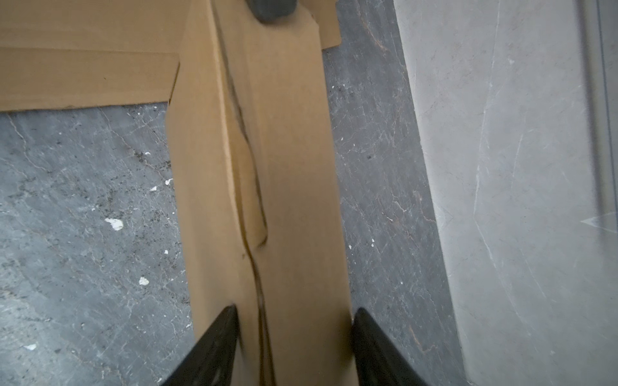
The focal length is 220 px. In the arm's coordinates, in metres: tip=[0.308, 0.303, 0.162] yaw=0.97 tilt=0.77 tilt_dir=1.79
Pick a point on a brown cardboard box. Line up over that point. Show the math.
Brown cardboard box: at (237, 71)
Spot straight below the gripper: (292, 317)
Gap right in the image ~ -0.030 m
Gap up in the image ~ 0.086 m
Image right, in the arm's axes = (cos(yaw), sin(yaw)) = (cos(0.97), sin(0.97)) = (0.565, 0.825)
Image up, in the arm's axes = (-sin(yaw), cos(yaw)) = (-0.825, 0.565)
Move = gap right * image right + gap up * image up = -0.030 * (0.565, 0.825) + 0.086 * (-0.825, 0.565) = (-0.088, 0.024) m
Target = tip + move = (0.308, 0.303) + (-0.088, 0.024) = (0.220, 0.327) m
Distance to move = sqrt((-0.088)**2 + 0.024**2) = 0.091 m
Lined up before moving (within 0.02 m)? 0.091 >= 0.02, so no
